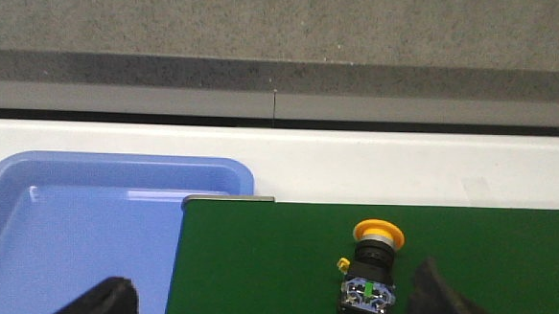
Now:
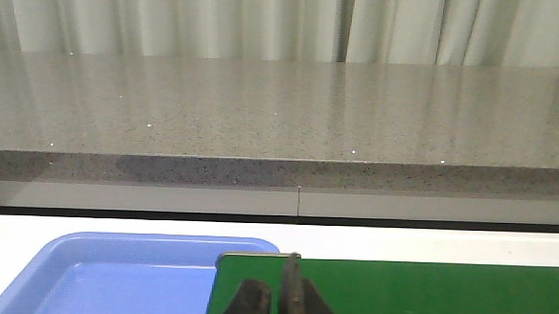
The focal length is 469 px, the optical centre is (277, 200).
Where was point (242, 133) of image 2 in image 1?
[207, 14]
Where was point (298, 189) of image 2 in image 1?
[274, 93]
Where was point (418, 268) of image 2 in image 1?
[400, 213]
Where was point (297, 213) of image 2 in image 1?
[273, 116]
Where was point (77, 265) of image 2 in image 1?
[31, 189]
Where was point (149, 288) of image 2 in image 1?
[112, 219]
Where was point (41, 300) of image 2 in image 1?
out of view
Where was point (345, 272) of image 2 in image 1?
[322, 219]
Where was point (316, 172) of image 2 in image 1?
[295, 74]
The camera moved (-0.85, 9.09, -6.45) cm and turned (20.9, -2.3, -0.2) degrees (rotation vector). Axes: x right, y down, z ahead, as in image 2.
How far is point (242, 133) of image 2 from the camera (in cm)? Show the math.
Same point in image 1: (207, 14)
Lens distortion: small
Corrected for the turn = (207, 14) rotated by (-20.9, 2.3, 0.2) degrees = (231, 194)
Disparity in y = 194 - 133 = 61 px
Pixels from centre = 194 - 200 = -6 px
Depth = (focal length * move down - pixels from centre * move ahead) / disparity = (469 * 9.09 - (-6) * (-6.45)) / 61 = (4263.21 - 38.7) / 61 = 4224.51 / 61 = 69.3 cm
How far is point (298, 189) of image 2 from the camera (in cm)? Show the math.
Same point in image 1: (274, 93)
Lens distortion: small
Corrected for the turn = (274, 93) rotated by (-20.9, 2.3, 0.2) degrees = (293, 266)
Disparity in y = 266 - 189 = 77 px
Pixels from centre = 266 - 200 = 66 px
Depth = (focal length * move down - pixels from centre * move ahead) / disparity = (469 * 9.09 - 66 * (-6.45)) / 77 = (4263.21 - (-425.7)) / 77 = 4688.91 / 77 = 60.9 cm
